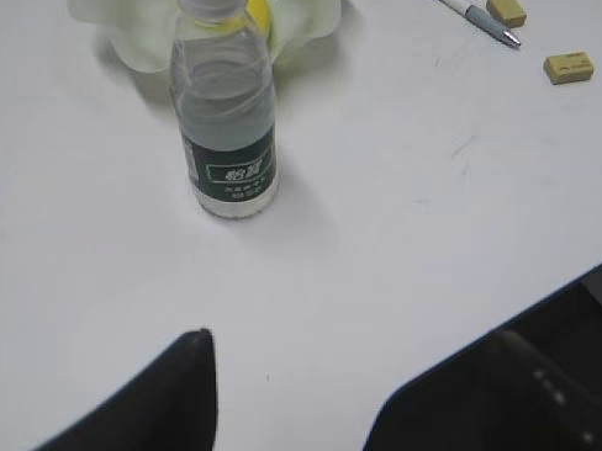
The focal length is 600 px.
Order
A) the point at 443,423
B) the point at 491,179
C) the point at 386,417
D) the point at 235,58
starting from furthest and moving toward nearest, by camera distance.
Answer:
the point at 443,423 > the point at 491,179 > the point at 386,417 > the point at 235,58

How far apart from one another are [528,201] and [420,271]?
9.7 centimetres

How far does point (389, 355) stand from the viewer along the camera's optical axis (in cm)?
35.0

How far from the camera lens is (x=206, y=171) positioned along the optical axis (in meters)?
0.35

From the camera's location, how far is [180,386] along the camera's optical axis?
97 mm

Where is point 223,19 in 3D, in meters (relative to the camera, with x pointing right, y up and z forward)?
(-0.036, 0.096, 0.283)

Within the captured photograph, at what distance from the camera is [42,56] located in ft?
1.59

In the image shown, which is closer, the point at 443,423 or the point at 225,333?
the point at 225,333

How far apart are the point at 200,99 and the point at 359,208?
14.2 centimetres

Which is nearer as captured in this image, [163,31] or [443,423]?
[163,31]

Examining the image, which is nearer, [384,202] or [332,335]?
[332,335]

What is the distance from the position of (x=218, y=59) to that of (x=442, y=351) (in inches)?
8.04

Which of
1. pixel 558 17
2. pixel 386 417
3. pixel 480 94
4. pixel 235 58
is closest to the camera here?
pixel 235 58

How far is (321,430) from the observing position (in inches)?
12.93

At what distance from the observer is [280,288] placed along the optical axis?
37.3cm

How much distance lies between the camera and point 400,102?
457mm

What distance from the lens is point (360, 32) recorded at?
500mm

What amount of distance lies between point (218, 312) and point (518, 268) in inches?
7.44

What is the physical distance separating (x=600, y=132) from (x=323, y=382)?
0.915 feet

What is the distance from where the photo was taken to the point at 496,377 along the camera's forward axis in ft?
0.35

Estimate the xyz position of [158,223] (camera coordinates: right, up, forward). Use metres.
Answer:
(-0.092, 0.001, 0.399)

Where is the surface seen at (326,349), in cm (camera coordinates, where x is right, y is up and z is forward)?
(1.5, -7.2, 35.3)
